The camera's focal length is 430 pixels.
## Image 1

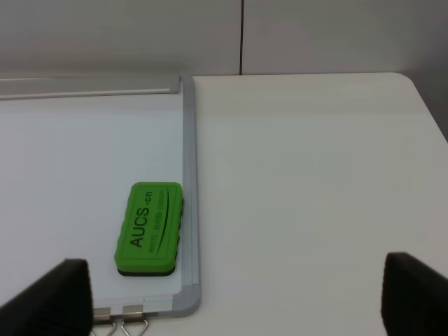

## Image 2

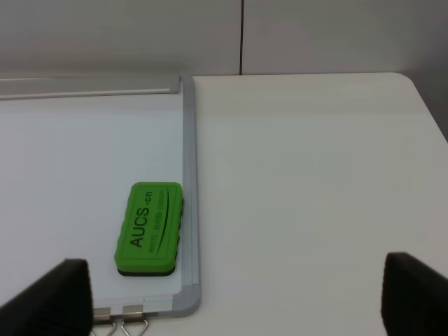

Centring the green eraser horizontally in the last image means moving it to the right.
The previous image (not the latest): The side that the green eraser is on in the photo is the left.
